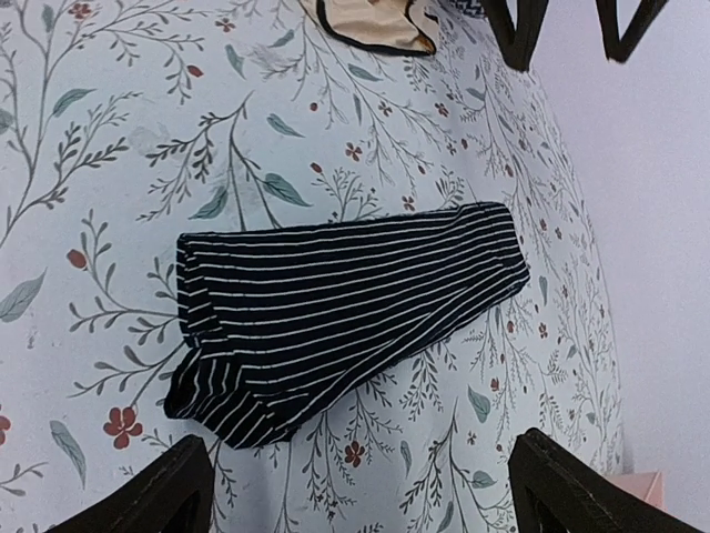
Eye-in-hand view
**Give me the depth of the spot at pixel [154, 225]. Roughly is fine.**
17 centimeters

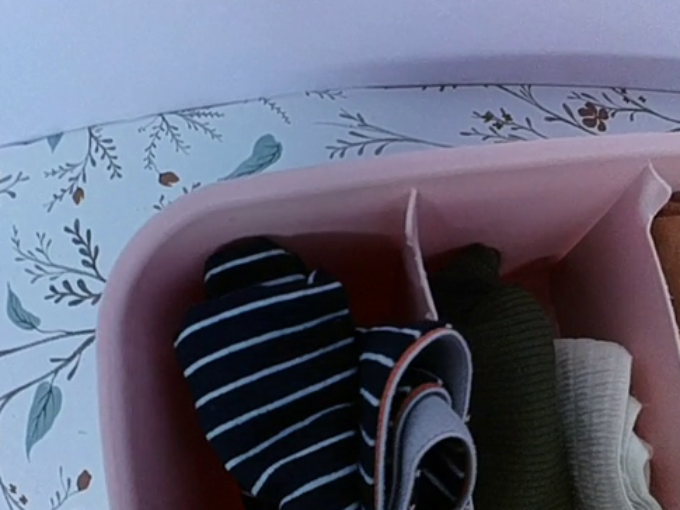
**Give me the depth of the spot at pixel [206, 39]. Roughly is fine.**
16 centimeters

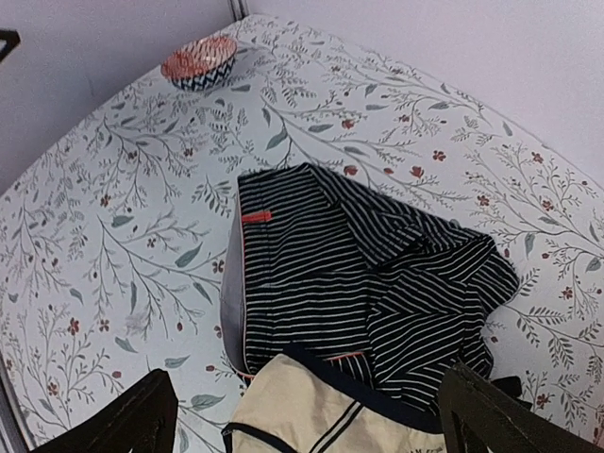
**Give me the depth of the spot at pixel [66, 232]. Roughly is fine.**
34 centimeters

